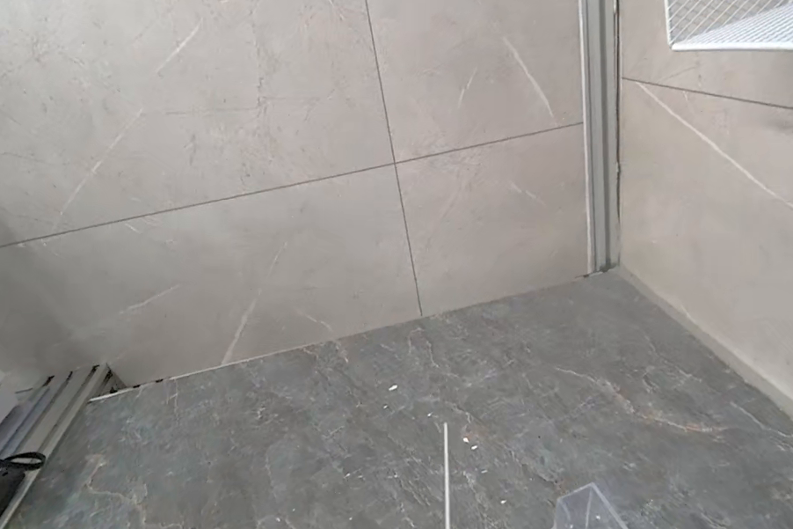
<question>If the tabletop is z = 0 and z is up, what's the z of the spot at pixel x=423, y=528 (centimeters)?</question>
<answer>0 centimeters</answer>
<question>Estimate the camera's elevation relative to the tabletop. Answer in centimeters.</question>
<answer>34 centimeters</answer>
